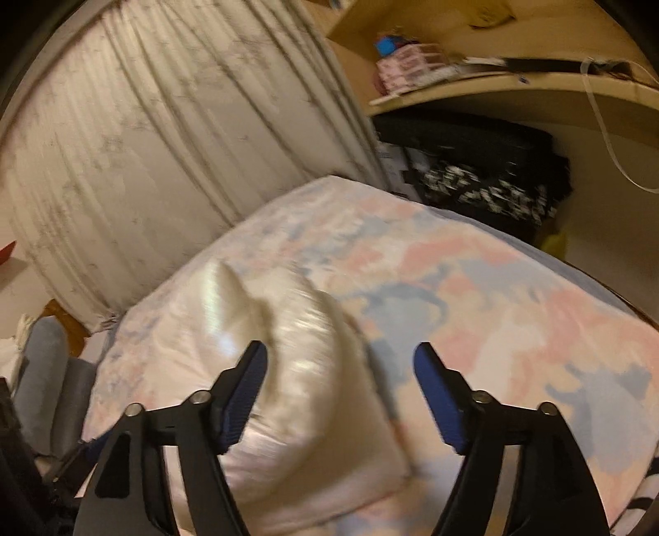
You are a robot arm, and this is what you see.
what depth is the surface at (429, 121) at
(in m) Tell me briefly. Measured from the camera, the surface at (429, 121) is 0.900m away.
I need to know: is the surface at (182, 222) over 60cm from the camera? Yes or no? Yes.
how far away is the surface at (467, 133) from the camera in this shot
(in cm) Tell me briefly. The z-distance from the camera to the surface at (467, 133) is 77.8cm.
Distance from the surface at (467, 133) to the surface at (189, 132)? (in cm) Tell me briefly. The straight-line distance between the surface at (189, 132) and the surface at (467, 133) is 141.8cm.
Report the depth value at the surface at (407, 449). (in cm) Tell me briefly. Looking through the camera, the surface at (407, 449) is about 22.8cm away.
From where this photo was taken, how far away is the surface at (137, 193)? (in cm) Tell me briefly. The surface at (137, 193) lies at roughly 113.0cm from the camera.
